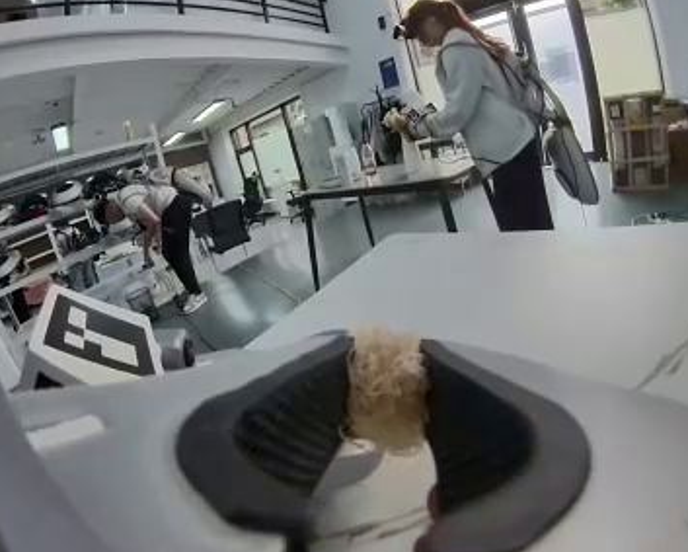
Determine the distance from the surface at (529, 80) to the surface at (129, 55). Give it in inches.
Close to 133.9in.
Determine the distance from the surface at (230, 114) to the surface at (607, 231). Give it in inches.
Close to 274.7in.
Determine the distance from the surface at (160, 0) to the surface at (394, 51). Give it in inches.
Close to 129.1in.
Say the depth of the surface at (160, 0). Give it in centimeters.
Around 220.7cm.
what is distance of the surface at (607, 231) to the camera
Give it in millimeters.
I'd say 339mm.
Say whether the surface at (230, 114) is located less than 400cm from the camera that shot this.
no
